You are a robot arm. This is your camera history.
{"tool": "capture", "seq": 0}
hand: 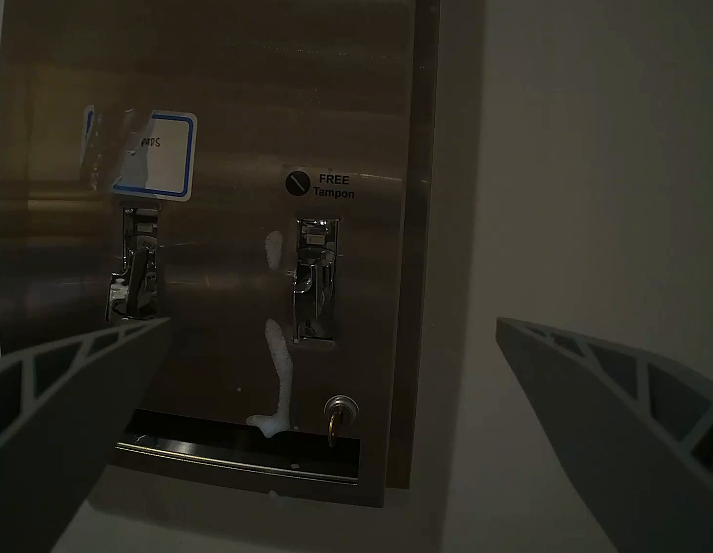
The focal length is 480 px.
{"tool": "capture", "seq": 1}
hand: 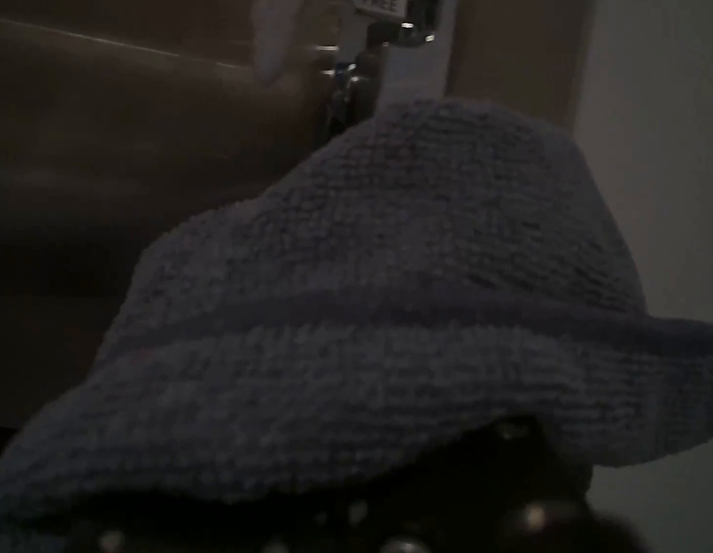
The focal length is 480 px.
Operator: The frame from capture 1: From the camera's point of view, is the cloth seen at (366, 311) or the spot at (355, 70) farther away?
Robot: spot at (355, 70)
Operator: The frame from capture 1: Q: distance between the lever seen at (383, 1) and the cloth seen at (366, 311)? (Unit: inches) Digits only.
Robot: 3.2
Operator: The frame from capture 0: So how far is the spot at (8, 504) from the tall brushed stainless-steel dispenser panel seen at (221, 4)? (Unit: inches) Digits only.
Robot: 11.9
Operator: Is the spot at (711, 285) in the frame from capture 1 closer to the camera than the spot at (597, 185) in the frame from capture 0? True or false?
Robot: True
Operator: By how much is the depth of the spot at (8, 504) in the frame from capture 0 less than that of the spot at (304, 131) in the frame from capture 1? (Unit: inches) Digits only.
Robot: 1.9
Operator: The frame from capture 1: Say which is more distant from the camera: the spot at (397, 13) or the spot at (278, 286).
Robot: spot at (397, 13)
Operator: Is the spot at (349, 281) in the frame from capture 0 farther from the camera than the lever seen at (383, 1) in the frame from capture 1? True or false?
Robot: True
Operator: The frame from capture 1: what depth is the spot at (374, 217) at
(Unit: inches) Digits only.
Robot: 2.9
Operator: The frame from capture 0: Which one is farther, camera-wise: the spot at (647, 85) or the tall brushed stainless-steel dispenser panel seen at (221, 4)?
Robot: spot at (647, 85)
